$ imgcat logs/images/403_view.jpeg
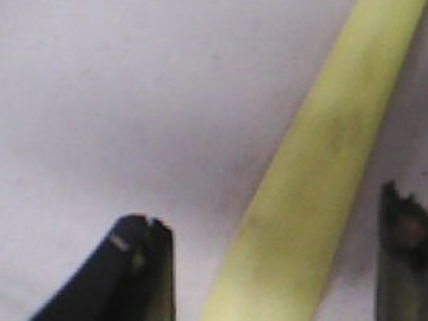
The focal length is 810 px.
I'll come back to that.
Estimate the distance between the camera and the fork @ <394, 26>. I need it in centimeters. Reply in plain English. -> From the look of it, the fork @ <394, 26> is 16.1 cm from the camera.
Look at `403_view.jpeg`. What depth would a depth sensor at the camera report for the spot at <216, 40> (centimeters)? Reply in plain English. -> The z-distance from the camera to the spot at <216, 40> is 17.7 cm.
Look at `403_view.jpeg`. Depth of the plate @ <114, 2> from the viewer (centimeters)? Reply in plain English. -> The plate @ <114, 2> appears at a camera distance of 17.7 cm.
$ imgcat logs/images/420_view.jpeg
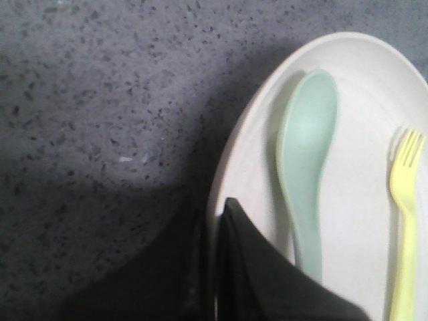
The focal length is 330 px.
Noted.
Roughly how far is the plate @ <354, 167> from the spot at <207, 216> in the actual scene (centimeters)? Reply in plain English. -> The spot at <207, 216> lies at a distance from the plate @ <354, 167> of about 12.3 cm.
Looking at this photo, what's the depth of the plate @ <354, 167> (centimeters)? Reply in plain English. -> The picture puts the plate @ <354, 167> at a depth of 19.9 cm.
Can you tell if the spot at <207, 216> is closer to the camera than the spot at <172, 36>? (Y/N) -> Y
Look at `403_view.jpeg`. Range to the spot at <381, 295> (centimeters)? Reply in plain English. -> Relative to the camera, the spot at <381, 295> sits at a depth of 11.7 cm.
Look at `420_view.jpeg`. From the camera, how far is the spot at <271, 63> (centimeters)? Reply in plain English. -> The distance from the camera to the spot at <271, 63> is 18.8 cm.
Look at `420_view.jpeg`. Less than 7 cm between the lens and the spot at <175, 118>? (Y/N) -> N
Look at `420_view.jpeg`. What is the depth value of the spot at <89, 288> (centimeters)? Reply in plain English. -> The distance between the camera and the spot at <89, 288> comes out to 6.4 cm.
